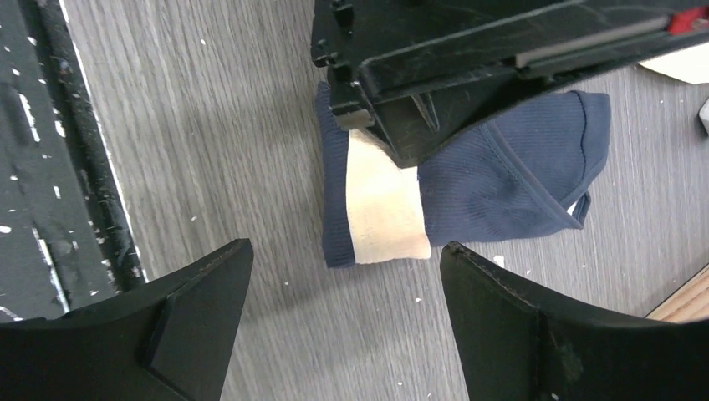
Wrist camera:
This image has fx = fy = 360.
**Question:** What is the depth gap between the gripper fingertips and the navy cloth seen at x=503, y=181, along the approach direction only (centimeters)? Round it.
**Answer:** Roughly 5cm

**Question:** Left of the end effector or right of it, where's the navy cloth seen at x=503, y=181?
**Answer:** Right

